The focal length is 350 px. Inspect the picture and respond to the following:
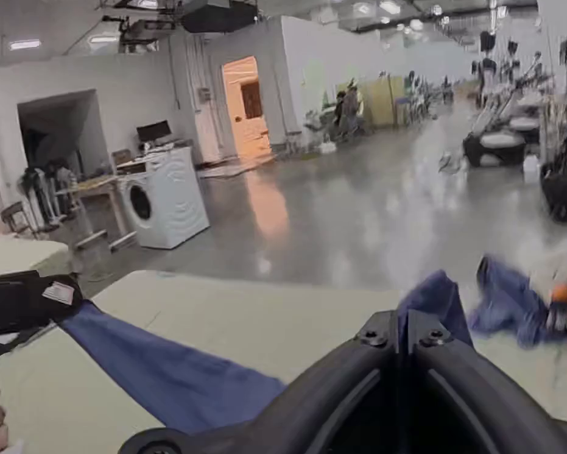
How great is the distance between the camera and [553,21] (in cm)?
347.8

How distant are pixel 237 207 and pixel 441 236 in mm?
2582

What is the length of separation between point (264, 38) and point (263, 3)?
0.987 m

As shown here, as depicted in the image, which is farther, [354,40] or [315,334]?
[354,40]

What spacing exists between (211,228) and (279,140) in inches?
160.90

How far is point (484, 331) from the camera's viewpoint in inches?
26.43

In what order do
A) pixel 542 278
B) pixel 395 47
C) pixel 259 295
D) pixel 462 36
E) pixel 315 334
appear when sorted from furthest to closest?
pixel 395 47 > pixel 462 36 > pixel 259 295 > pixel 315 334 > pixel 542 278

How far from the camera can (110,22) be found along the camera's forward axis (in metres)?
6.290

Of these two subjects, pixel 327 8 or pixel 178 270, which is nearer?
pixel 178 270

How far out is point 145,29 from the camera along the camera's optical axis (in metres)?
6.768

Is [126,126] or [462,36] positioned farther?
[126,126]

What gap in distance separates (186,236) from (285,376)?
9.314 ft

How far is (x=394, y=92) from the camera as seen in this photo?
6.341 m

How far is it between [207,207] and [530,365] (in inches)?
169.67

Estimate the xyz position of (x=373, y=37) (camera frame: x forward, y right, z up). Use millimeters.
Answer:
(6513, 1750, 4065)

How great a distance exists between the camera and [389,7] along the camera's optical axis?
625.0 centimetres

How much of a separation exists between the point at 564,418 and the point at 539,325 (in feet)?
0.818

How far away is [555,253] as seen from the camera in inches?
25.65

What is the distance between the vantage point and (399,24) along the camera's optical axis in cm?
600.1

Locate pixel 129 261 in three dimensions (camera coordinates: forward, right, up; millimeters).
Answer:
(3236, -1504, -357)

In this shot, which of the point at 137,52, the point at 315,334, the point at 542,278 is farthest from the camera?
the point at 137,52

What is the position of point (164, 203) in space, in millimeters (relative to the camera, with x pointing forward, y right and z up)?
(3179, -1120, 186)

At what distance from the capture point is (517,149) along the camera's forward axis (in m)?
3.042
